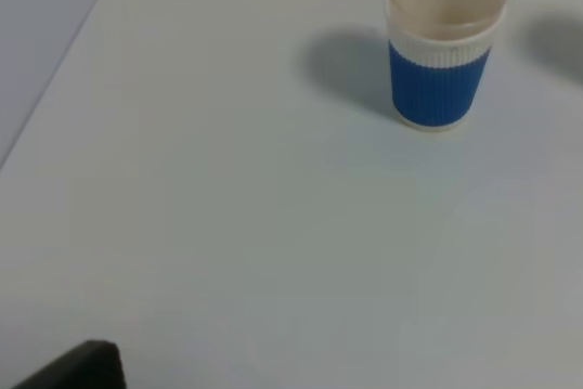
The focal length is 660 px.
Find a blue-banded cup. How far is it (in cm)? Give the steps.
Position in the image: (444, 51)
Edge pixels: (389, 48), (491, 48)
Apparent size = 491 - 389 = 102 px
True size ≈ 6.6 cm
Distance from the camera = focal length * true size / apparent size = 660 * 6.6 / 102 = 42.7 cm
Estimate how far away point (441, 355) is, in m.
0.370
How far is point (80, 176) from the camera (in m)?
0.464
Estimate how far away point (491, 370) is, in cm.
36.4
